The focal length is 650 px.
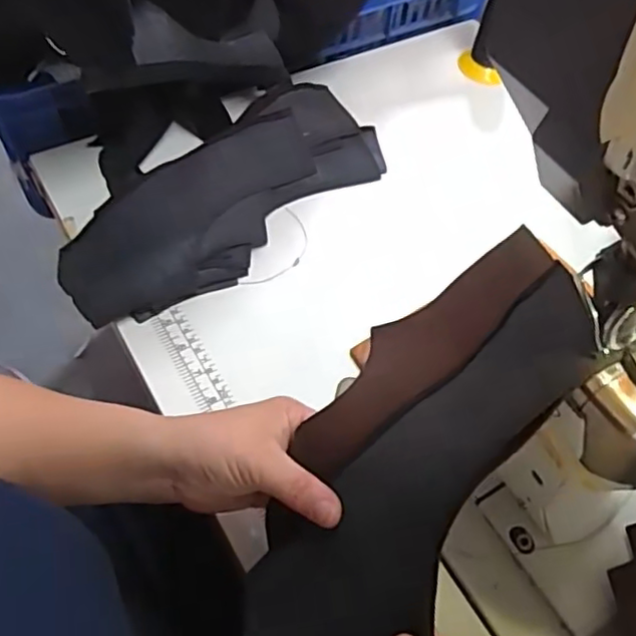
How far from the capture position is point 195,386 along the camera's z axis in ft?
1.57

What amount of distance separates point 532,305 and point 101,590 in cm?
25.1

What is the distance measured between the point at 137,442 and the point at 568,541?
27.4cm

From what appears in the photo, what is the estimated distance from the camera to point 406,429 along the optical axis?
0.34m

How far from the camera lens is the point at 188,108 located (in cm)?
60.8

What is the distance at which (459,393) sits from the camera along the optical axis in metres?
0.34

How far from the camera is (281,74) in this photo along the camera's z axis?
2.044ft

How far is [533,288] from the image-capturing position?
33.2cm

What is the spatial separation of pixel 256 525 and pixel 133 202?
0.27 metres

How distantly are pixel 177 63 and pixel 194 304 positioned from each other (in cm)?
21.3

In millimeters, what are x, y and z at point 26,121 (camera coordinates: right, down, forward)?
(-272, -183, 603)

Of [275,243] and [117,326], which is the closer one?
[117,326]

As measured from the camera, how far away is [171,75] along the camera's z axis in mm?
561

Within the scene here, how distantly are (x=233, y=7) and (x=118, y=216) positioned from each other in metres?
0.23

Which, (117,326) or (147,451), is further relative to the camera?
(117,326)

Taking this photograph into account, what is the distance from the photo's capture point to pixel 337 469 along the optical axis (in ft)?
1.17

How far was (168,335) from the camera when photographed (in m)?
0.50

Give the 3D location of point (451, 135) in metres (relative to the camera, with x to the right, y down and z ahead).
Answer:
(0.140, -0.190, 0.675)

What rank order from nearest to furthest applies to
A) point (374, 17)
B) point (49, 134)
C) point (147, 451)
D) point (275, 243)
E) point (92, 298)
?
point (147, 451) → point (92, 298) → point (275, 243) → point (49, 134) → point (374, 17)

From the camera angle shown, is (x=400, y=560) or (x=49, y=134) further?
(x=49, y=134)

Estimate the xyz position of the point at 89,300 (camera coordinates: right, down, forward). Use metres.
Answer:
(-0.173, -0.013, 0.492)

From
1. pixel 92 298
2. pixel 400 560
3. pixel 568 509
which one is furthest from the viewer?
pixel 92 298

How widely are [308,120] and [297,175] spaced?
0.06 meters
